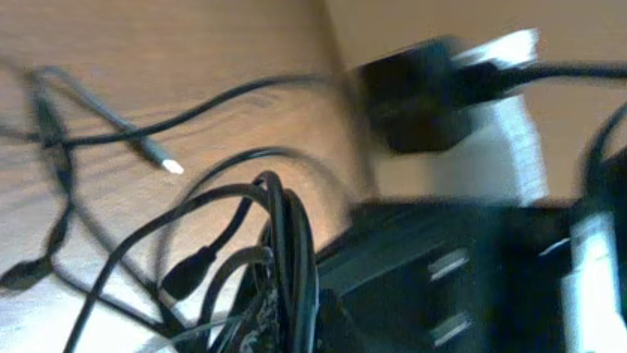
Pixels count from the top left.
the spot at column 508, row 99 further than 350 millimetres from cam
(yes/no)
No

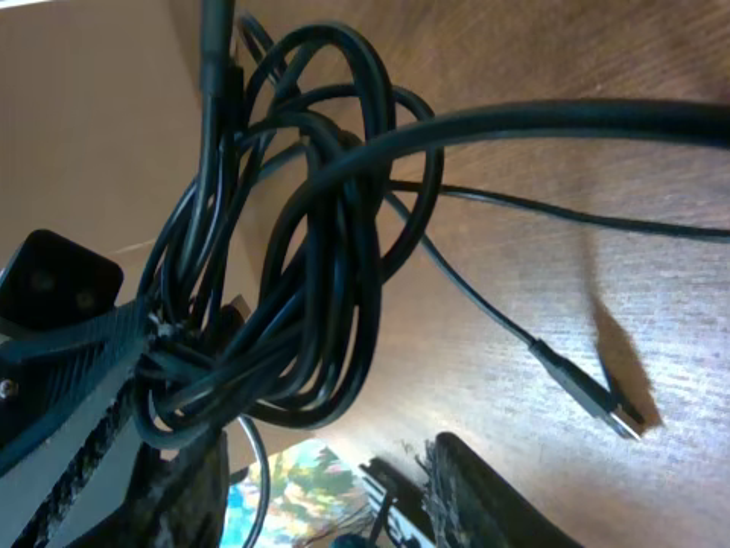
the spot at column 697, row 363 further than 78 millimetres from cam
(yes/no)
Yes

